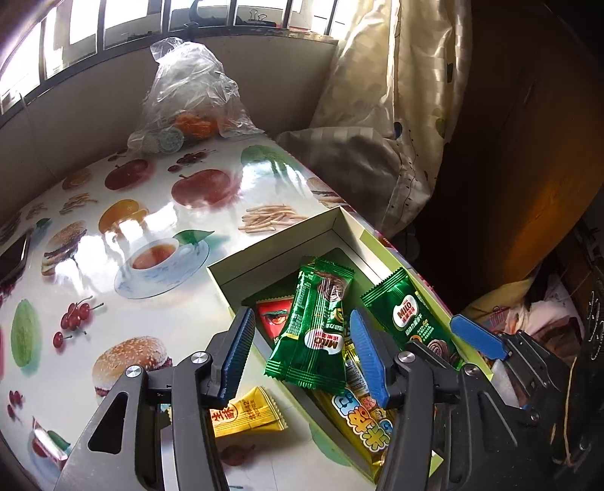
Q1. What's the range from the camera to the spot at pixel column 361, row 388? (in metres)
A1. 0.144

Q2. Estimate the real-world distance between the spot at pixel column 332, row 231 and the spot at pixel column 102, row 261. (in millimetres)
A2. 265

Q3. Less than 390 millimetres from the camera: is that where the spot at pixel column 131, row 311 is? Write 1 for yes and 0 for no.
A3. 1

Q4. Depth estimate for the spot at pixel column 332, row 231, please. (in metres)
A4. 0.256

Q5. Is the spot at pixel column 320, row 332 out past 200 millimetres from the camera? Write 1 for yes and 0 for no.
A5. 0

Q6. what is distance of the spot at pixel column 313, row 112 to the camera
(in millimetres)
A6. 578

